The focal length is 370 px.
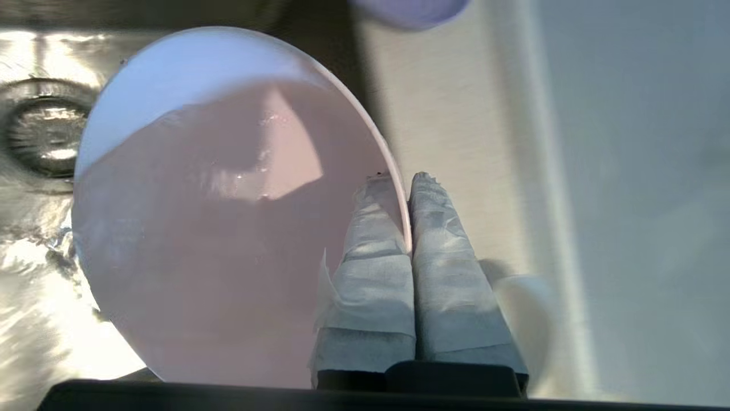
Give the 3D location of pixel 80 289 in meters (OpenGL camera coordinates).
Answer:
(-0.306, -0.089, -0.389)

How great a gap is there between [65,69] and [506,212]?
51.4 cm

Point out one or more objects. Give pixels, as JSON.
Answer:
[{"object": "lilac plate", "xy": [410, 12]}, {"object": "pale pink bowl", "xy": [217, 228]}]

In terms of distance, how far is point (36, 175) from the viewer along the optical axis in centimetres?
38.7

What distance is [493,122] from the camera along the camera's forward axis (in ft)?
1.333

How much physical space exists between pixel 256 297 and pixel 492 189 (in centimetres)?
30.0

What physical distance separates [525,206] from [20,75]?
56.5 cm

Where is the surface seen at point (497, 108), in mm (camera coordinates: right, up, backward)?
(146, 109, -409)

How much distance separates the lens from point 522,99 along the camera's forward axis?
41.2cm

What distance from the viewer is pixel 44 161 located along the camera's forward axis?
392 millimetres

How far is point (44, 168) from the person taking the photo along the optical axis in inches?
15.41

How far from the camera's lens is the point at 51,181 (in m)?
0.392

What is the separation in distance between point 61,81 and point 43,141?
7.0 cm

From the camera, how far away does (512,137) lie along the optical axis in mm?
414

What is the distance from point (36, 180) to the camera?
387mm
